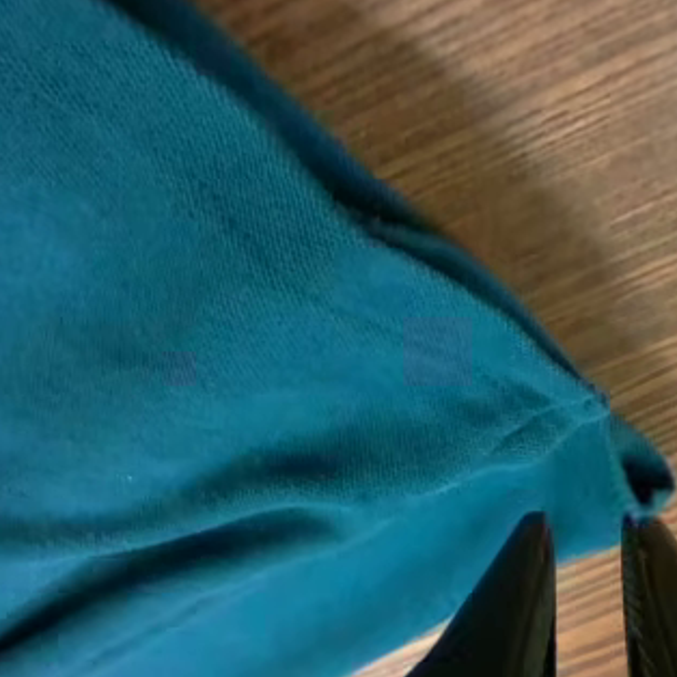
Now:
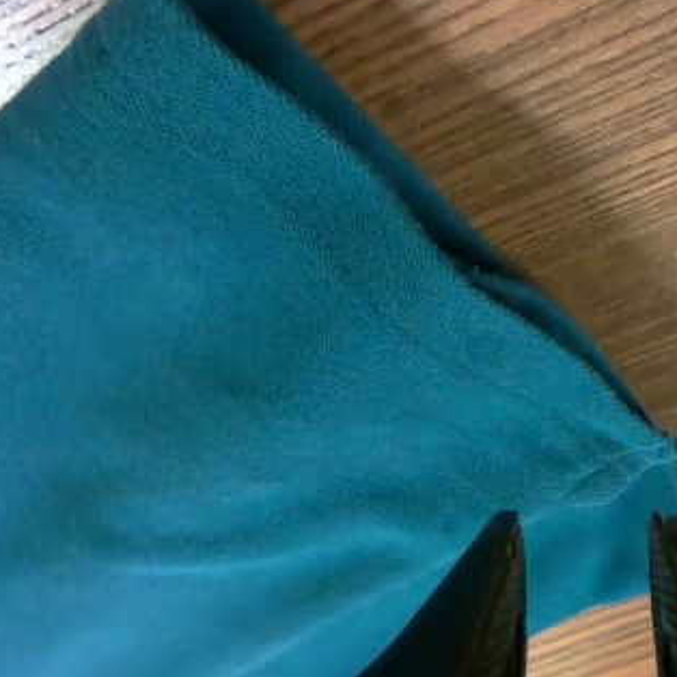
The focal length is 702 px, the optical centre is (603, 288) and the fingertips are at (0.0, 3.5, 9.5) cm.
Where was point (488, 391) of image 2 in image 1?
[400, 347]
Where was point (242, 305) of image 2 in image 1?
[124, 267]
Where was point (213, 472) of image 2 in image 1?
[110, 450]
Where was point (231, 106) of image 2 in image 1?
[81, 41]
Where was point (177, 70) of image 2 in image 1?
out of view
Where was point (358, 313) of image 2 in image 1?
[249, 270]
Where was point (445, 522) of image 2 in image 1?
[366, 491]
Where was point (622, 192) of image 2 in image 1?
[535, 137]
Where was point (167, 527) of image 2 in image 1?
[65, 512]
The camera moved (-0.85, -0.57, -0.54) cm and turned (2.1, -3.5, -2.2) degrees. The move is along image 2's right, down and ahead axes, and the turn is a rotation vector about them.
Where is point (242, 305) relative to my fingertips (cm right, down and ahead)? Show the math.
Match in image 1: (124, 267)
Lens distortion: small
Corrected for the turn = (124, 267) rotated by (-2.1, 3.5, 2.2) degrees = (185, 276)
Disparity in x = 185 - 242 = -57 px
Pixels from centre = 185 - 603 = -418 px
Depth = (focal length · move right - pixels from centre · move ahead) / disparity = (702 · (-0.85) - (-418) · (-0.54)) / (-57) = (-596.7 - 225.72) / (-57) = -822.42 / (-57) = 14.4 cm
Right of the camera = (x - centre x) · depth / focal length = (242 - 603) · 14.4 / 702 = -7.4 cm
Down from the camera = (y - centre y) · depth / focal length = (305 - 288) · 14.4 / 702 = 0.3 cm
From the fingertips = (right, down, depth) - fingertips = (-7.4, 0.3, 14.4) - (0.0, 3.5, 9.5) = (-7.4, -3.2, 4.9) cm
Between the fingers? no
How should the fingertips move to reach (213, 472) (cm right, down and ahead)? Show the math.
Match in image 1: (110, 450)
Lens distortion: small
Corrected for the turn = (110, 450) rotated by (-2.1, 3.5, 2.2) degrees = (162, 453)
Disparity in x = 162 - 213 = -51 px
Pixels from centre = 162 - 603 = -441 px
Depth = (focal length · move right - pixels from centre · move ahead) / disparity = (702 · (-0.85) - (-441) · (-0.54)) / (-51) = (-596.7 - 238.14) / (-51) = -834.84 / (-51) = 16.4 cm
Right of the camera = (x - centre x) · depth / focal length = (213 - 603) · 16.4 / 702 = -9.1 cm
Down from the camera = (y - centre y) · depth / focal length = (472 - 288) · 16.4 / 702 = 4.3 cm
From the fingertips = (right, down, depth) - fingertips = (-9.1, 4.3, 16.4) - (0.0, 3.5, 9.5) = (-9.1, 0.8, 6.9) cm
Between the fingers? no
